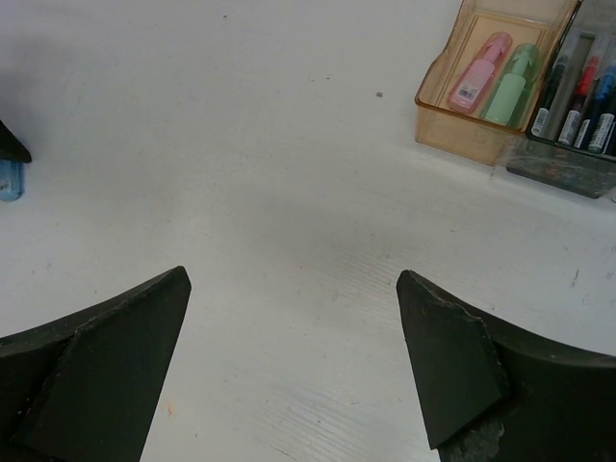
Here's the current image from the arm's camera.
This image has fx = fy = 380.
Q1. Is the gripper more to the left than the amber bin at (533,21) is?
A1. yes

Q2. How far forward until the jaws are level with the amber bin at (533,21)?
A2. 11.5 inches

